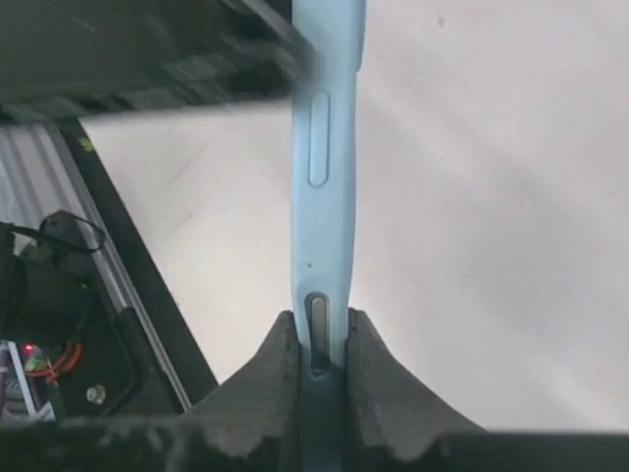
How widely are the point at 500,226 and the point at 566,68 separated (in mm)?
101

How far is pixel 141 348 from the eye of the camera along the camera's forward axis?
41.1 cm

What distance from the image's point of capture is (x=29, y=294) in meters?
0.401

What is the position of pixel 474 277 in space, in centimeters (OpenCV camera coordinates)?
(8.9, 2.3, 31.0)

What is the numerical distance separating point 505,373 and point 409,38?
232 mm

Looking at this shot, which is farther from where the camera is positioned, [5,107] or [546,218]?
[546,218]

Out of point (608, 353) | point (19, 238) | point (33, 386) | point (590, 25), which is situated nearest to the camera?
point (608, 353)

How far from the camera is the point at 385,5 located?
40.7 cm

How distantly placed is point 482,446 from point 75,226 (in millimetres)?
506

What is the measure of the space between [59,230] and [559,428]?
1.386ft

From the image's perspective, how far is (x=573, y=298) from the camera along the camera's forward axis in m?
0.281

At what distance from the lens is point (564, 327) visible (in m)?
0.278

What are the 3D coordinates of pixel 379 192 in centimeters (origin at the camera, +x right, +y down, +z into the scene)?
(4.2, -2.8, 35.9)

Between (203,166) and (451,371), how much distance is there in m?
0.255

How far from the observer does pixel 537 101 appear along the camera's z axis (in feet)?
1.065

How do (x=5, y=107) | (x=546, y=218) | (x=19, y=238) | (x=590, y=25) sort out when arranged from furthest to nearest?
(x=19, y=238) > (x=590, y=25) > (x=546, y=218) > (x=5, y=107)

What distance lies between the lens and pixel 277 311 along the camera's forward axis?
1.213 feet

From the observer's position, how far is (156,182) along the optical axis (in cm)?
47.2

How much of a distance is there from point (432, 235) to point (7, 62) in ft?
0.880

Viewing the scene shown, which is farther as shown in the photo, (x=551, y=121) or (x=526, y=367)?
(x=551, y=121)

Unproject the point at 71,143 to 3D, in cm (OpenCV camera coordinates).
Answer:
(-24.0, -9.2, 56.5)

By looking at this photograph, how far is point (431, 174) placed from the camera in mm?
345

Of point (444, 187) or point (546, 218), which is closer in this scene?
point (546, 218)
